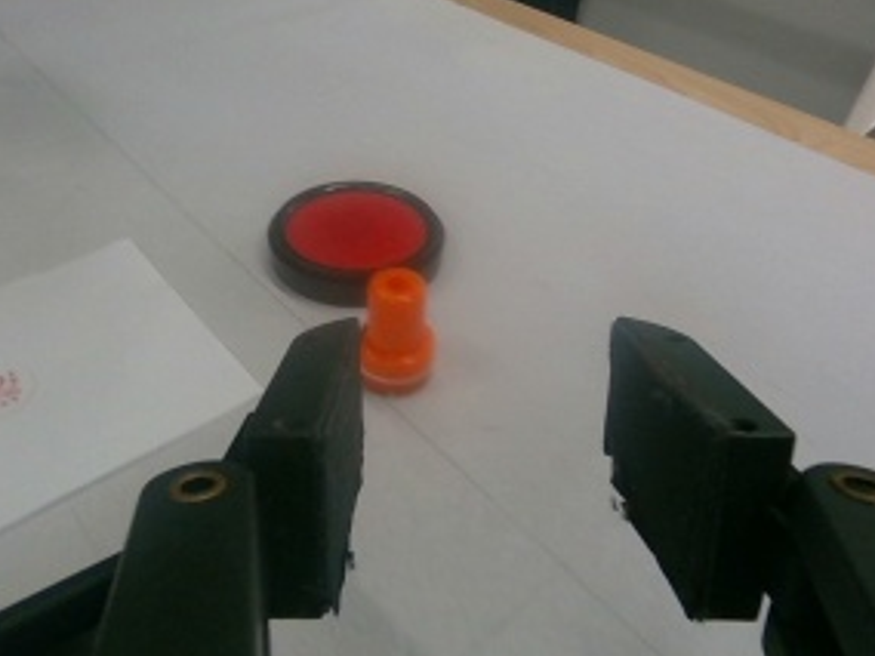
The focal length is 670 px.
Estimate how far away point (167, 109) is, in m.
0.358
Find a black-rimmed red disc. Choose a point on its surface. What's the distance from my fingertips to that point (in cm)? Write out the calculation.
Where the fingertips would meet: at (479, 374), depth ≈ 11.2 cm
Black-rimmed red disc: at (352, 229), depth ≈ 26.5 cm
Forward = object depth - fingertip depth = 26.5 - 11.2 = 15.3 cm
Right of the fingertips ≈ -3.8 cm
Down from the fingertips ≈ -4.8 cm
Distance = √(forward² + right² + down²) = √(15.3² + (-3.8)² + (-4.8)²) = 16.5 cm
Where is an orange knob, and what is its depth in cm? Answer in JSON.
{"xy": [398, 346], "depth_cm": 20.8}
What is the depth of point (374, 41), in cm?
44.6
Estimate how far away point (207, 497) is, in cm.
6.8
